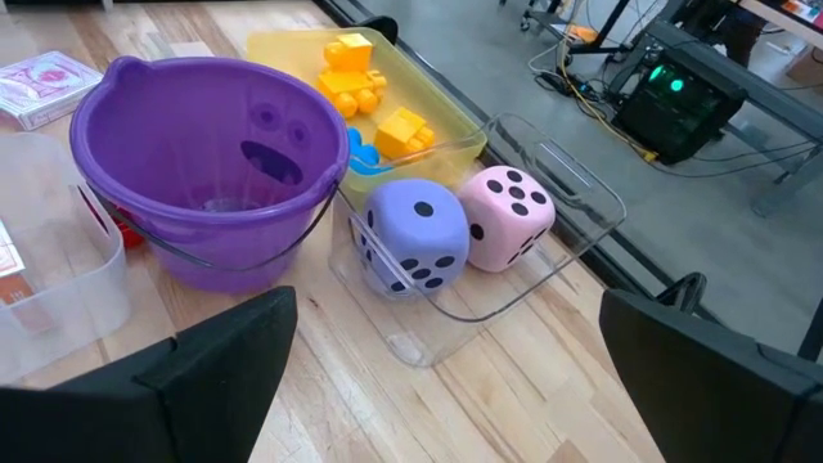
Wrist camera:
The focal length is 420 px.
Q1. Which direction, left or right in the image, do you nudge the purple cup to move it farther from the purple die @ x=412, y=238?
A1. Left.

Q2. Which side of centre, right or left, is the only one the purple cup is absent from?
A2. Right.

